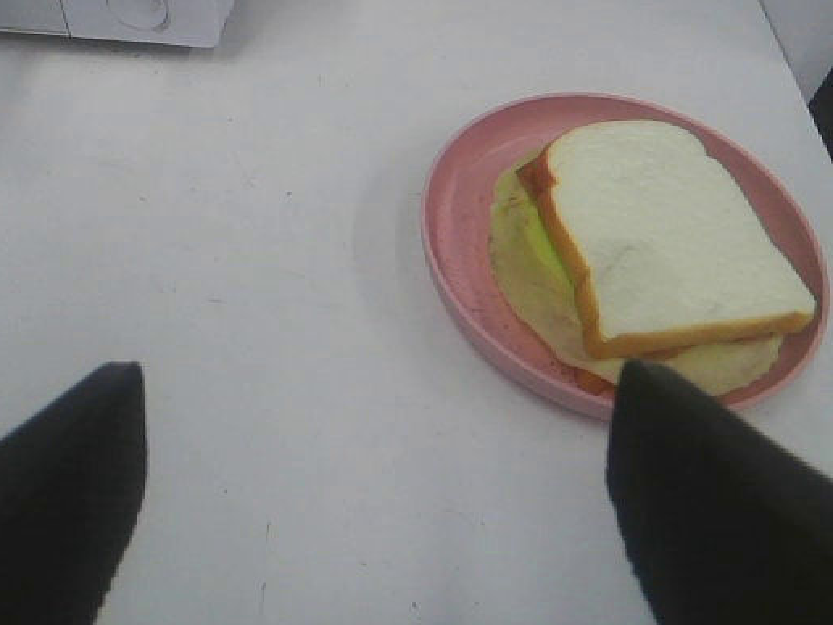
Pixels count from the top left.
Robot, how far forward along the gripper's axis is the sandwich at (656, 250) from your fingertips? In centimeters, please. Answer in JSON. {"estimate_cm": 25.1}
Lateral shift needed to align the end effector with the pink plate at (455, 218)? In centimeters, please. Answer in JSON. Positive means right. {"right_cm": 4.7}
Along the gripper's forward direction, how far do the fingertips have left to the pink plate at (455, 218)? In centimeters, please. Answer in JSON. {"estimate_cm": 30.9}
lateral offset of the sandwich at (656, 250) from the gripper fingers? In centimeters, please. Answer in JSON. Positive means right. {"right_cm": 13.7}
